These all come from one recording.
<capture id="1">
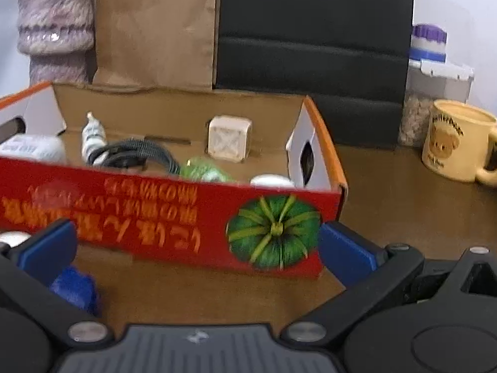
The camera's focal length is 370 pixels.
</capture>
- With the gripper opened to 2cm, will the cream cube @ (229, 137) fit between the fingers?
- no
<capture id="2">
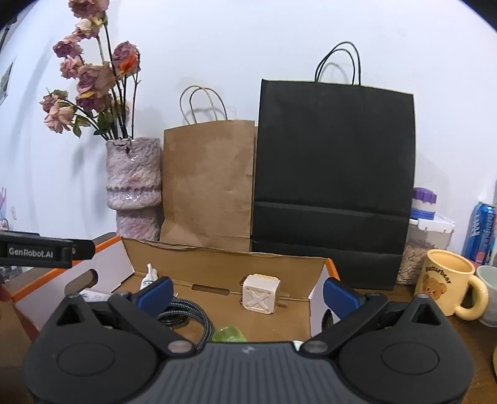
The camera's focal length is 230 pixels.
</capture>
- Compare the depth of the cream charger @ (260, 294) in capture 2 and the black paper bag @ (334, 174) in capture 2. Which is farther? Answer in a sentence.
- The black paper bag is deeper.
